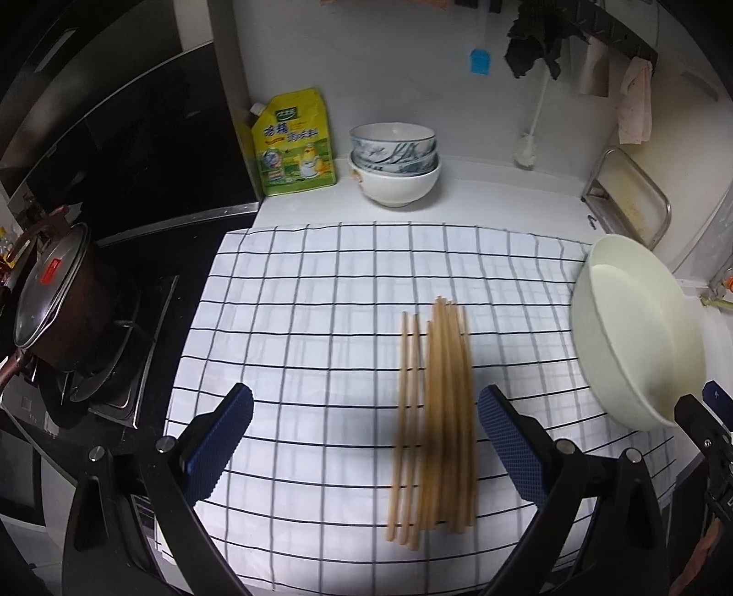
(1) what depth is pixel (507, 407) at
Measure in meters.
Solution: about 0.088 metres
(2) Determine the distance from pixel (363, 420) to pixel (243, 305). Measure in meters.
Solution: about 0.197 metres
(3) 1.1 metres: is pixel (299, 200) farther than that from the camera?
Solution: no
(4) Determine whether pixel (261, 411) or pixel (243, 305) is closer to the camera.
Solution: pixel (261, 411)
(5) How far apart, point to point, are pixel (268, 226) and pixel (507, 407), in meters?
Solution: about 0.410 metres
